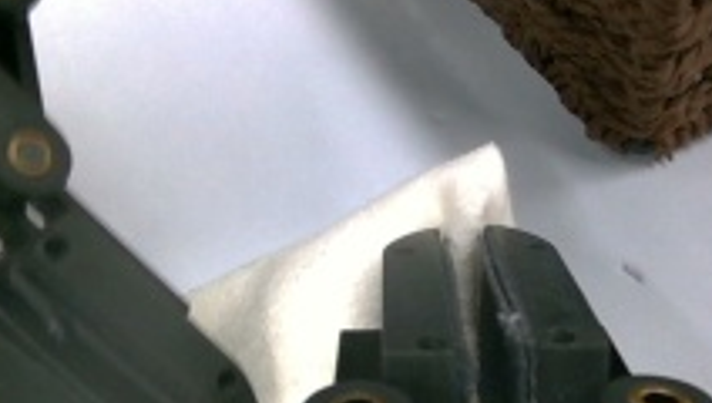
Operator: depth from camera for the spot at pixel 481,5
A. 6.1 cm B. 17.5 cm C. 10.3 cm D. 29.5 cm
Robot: B.
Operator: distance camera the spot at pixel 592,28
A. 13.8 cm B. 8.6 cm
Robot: A.
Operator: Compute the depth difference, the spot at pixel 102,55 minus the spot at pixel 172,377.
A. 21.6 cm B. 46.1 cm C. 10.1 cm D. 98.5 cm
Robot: C.
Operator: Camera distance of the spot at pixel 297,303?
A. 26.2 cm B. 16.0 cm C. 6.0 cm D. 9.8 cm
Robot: D.
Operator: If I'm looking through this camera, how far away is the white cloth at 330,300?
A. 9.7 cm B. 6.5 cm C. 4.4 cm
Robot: A.
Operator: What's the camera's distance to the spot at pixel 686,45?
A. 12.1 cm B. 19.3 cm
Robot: A.
